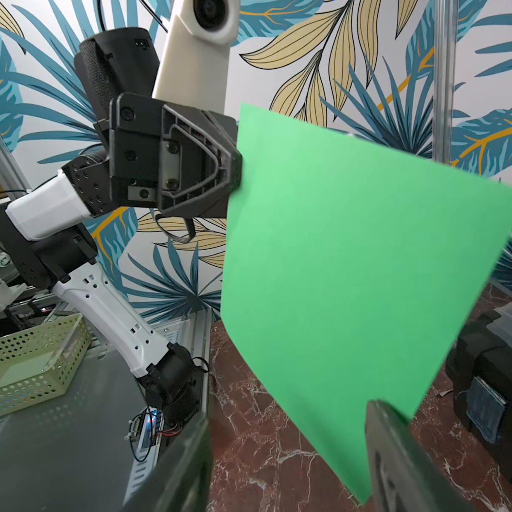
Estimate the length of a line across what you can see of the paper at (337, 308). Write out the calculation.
Physical size ≈ 10.9 cm
Opposite edges: (300, 429), (387, 148)
Size in the image = √((387 - 300)² + (429 - 148)²) = 294 px
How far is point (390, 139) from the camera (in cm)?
75.4
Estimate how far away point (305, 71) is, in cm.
64.3
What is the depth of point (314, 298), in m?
0.107
